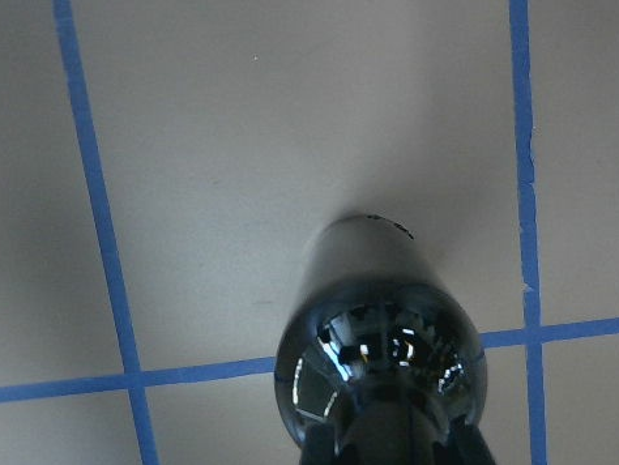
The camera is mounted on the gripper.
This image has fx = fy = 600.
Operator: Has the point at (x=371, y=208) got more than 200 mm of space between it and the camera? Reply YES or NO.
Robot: YES
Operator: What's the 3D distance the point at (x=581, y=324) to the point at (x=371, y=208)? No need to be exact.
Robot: 143 mm
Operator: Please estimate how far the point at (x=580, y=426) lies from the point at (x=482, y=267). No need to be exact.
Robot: 121 mm
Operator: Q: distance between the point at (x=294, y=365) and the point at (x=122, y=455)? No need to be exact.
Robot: 239 mm
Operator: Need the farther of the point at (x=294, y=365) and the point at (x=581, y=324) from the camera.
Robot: the point at (x=581, y=324)
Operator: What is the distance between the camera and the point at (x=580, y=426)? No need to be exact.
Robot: 359 mm
